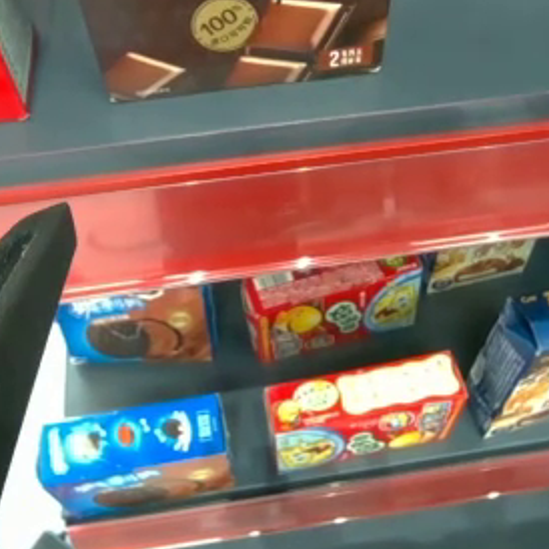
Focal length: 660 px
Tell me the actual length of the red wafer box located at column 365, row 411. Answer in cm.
About 14.6 centimeters
